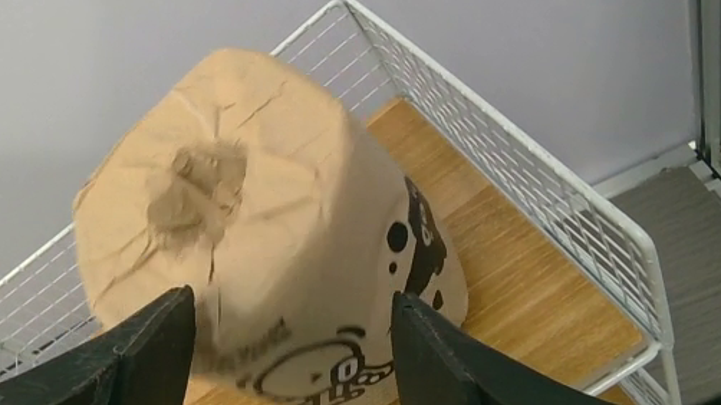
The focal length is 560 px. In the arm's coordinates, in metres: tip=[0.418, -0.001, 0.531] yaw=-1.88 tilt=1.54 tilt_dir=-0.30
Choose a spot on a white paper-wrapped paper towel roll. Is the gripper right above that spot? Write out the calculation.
White paper-wrapped paper towel roll: at (247, 193)
Where the gripper would land: (288, 302)
Error right in the image: about 0.005 m (as if seen from straight overhead; perspective puts the point's pixel left of the landing spot)
Error up in the image: about 0.016 m
Image right, in the arm's axes = (cos(yaw), sin(yaw)) = (cos(-1.88), sin(-1.88)) = (-0.304, -0.953)
Image up, in the arm's axes = (-sin(yaw), cos(yaw)) = (0.953, -0.304)
Move = error right * image right + error up * image up = 0.005 * (-0.304, -0.953) + 0.016 * (0.953, -0.304) = (0.014, -0.010) m
Target = tip + move = (0.418, -0.001) + (0.014, -0.010) = (0.432, -0.011) m
Distance to move = sqrt(0.014^2 + (-0.010)^2) = 0.017 m
Lined up (within 0.02 m)? 0.017 < 0.02, so yes
